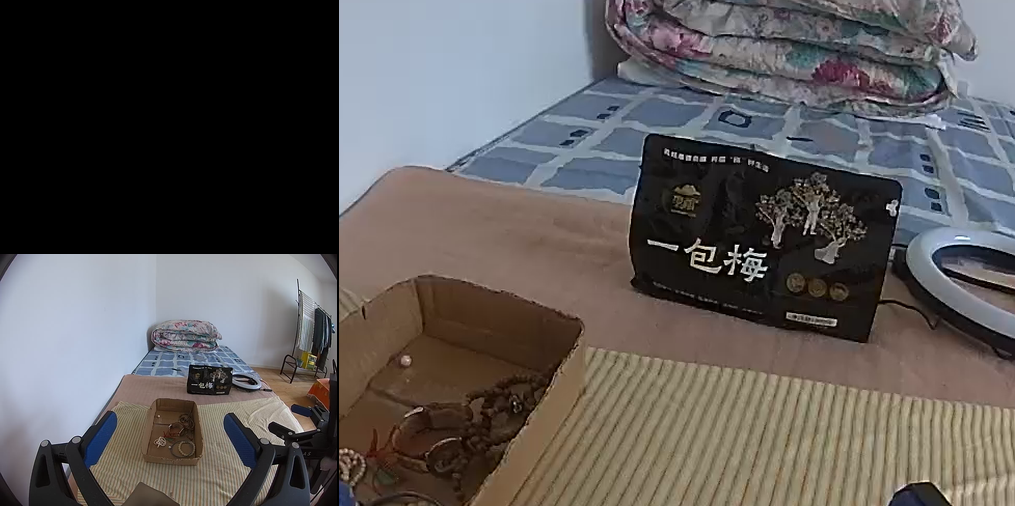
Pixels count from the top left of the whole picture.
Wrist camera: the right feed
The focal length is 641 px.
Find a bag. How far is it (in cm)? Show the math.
Location: (766, 252)
Opposite edges: (632, 208), (889, 266)
Apparent span = sqrt((889 - 632)^2 + (266 - 208)^2) = 263 px
Physical span ≈ 23.7 cm
Distance = focal length * physical span / apparent span = 641 * 23.7 / 263 = 57.8 cm
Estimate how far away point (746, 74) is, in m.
1.217
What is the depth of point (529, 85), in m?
1.112
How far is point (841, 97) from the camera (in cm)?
117.6
